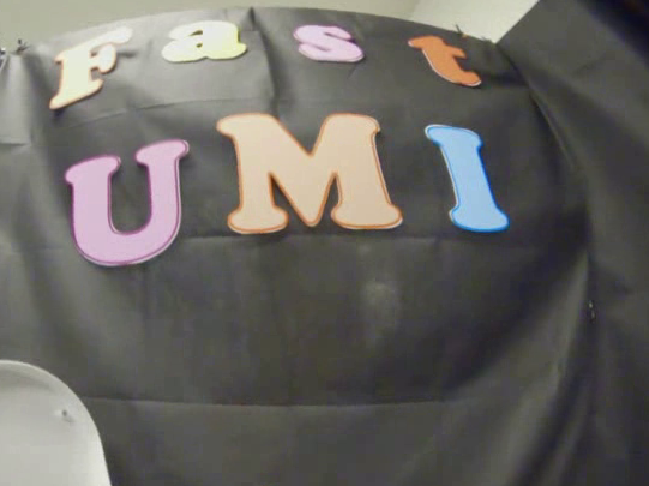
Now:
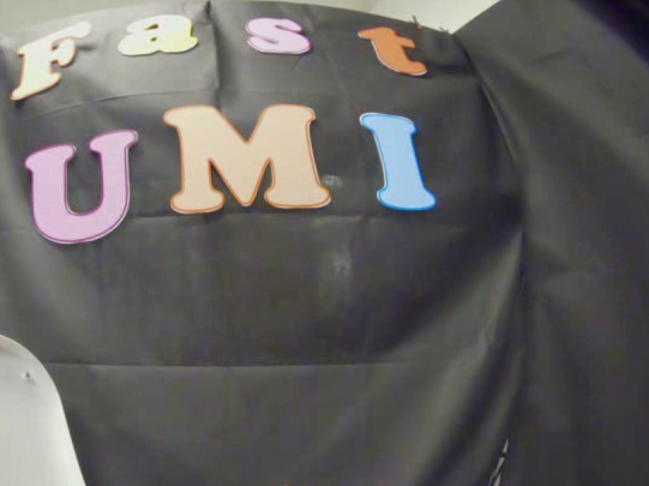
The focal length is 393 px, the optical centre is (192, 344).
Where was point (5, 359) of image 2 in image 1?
[38, 393]
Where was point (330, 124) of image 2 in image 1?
[396, 136]
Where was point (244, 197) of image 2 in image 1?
[309, 216]
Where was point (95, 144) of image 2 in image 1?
[142, 155]
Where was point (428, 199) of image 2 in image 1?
[501, 219]
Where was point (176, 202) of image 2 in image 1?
[234, 220]
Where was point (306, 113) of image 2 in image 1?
[370, 123]
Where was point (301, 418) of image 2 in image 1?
[367, 462]
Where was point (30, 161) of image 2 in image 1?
[71, 174]
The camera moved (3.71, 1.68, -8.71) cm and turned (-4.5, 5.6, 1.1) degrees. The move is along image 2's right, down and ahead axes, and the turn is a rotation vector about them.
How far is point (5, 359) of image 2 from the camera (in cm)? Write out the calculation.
In image 1: (38, 393)
Lens distortion: too large to triangulate
Depth by eye ≈ 62.4 cm
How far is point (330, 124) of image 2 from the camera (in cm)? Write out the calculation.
In image 1: (396, 136)
Lens distortion: too large to triangulate
Depth by eye ≈ 69.6 cm
